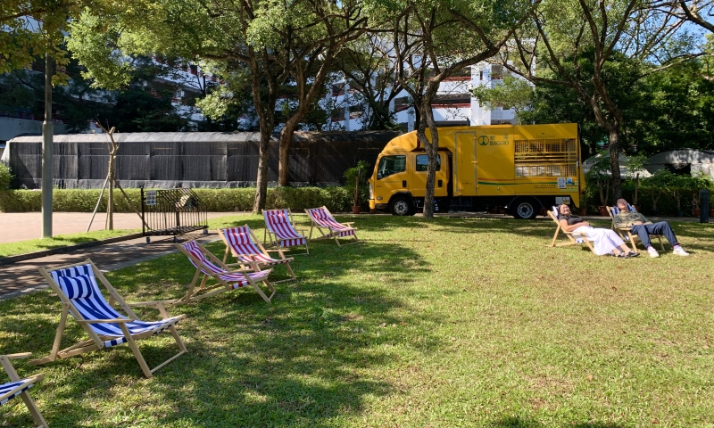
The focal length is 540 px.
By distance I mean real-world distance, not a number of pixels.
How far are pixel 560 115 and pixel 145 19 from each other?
20357 millimetres

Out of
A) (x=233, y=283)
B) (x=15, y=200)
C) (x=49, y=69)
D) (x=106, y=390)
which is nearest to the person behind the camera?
(x=106, y=390)

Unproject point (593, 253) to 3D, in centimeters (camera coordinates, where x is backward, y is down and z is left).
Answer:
(-1012, 75, -445)

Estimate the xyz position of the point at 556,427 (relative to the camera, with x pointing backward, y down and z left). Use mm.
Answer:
(-3457, 1371, -1279)

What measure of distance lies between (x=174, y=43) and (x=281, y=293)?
10229 mm

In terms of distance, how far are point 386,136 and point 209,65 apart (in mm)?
7890

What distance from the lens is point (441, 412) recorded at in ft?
12.0

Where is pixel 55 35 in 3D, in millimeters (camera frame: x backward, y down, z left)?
(-9633, -3198, 5383)

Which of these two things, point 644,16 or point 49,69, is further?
point 644,16

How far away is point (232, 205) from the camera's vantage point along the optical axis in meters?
22.5

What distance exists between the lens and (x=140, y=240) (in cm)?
1348

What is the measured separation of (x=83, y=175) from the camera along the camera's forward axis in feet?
83.0

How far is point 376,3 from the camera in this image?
39.8 feet

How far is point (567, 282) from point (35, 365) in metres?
6.47

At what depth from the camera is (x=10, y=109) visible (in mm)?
39000

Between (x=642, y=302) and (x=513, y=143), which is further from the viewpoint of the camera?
(x=513, y=143)

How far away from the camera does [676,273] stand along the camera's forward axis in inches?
325

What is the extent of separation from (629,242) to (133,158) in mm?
21467

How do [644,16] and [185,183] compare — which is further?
[185,183]

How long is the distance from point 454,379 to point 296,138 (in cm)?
2000

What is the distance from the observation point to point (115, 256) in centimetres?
1095

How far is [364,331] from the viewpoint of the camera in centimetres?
542

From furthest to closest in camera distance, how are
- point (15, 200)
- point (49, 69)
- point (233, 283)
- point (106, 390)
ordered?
point (15, 200) → point (49, 69) → point (233, 283) → point (106, 390)
